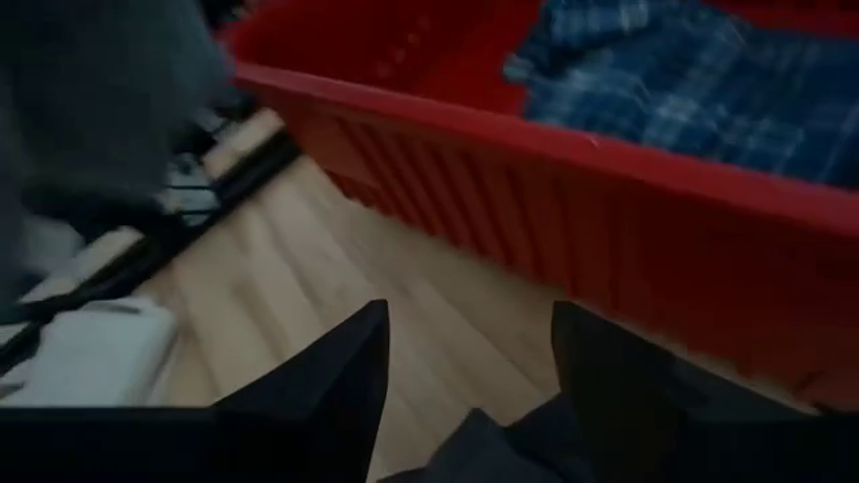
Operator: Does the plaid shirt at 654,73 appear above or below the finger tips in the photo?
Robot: Above.
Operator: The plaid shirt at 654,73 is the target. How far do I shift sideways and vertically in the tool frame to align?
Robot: 19.1 centimeters right, 6.2 centimeters up.
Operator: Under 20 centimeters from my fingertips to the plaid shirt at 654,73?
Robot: No.
